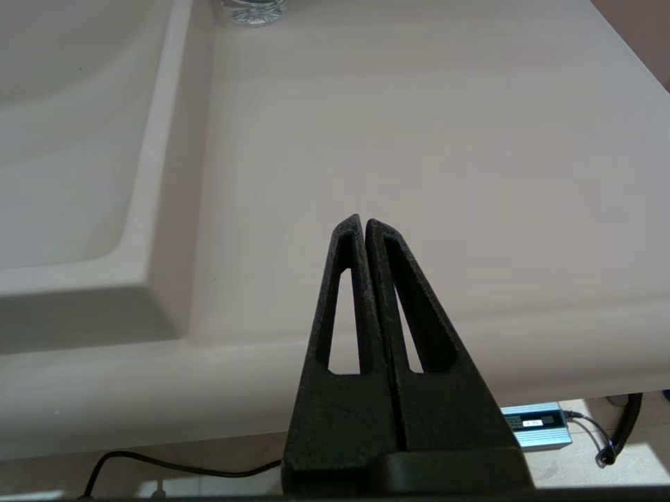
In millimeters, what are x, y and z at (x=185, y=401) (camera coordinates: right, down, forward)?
(-74, 75, 221)

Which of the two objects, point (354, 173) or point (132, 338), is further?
point (354, 173)

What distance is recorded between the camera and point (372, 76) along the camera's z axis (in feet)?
1.329

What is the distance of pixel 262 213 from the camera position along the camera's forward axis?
0.994 ft

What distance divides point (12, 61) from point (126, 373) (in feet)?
1.293

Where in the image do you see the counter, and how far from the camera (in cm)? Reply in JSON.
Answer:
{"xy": [445, 139], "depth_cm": 35.0}

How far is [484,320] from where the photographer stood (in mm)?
239

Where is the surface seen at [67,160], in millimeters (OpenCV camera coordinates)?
(-225, -76, 377)

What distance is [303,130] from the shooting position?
0.358 meters

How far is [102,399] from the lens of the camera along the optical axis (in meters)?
0.216

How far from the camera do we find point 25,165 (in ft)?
1.234

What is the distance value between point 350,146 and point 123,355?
21.6 cm

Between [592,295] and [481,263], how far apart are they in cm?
6.5

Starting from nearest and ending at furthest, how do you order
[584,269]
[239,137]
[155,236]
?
[155,236] < [584,269] < [239,137]

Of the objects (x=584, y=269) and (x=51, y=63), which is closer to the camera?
(x=584, y=269)

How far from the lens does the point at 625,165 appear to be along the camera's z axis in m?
0.325

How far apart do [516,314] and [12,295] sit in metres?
0.237

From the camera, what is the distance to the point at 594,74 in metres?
0.397
